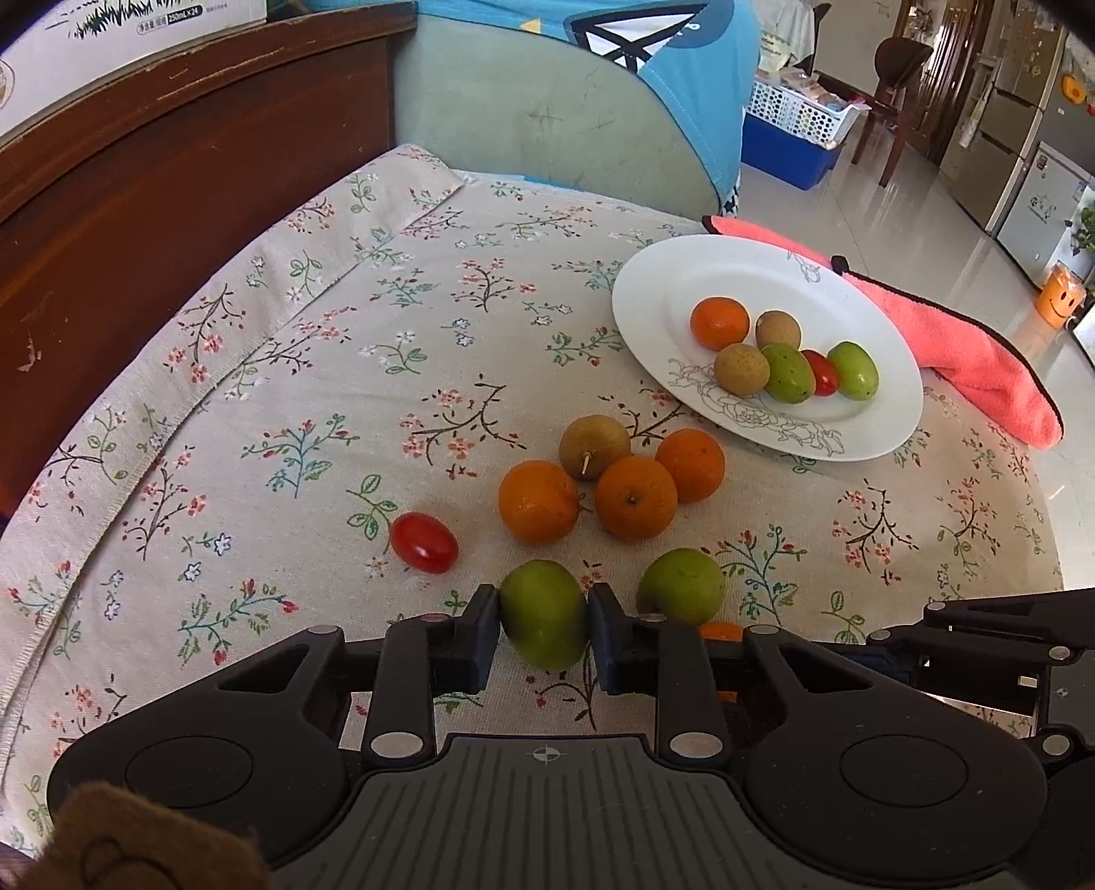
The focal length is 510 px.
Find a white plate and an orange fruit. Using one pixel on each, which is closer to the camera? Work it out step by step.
White plate: at (663, 283), depth ≈ 31.1 cm
Orange fruit: at (538, 496), depth ≈ 18.6 cm
Comparison: 18.6 < 31.1
Closer: orange fruit
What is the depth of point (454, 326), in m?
0.276
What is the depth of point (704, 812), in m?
0.048
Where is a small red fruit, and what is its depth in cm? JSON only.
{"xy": [822, 369], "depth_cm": 25.3}
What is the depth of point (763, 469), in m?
0.232
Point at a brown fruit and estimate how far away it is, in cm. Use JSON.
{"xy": [595, 440], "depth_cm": 20.7}
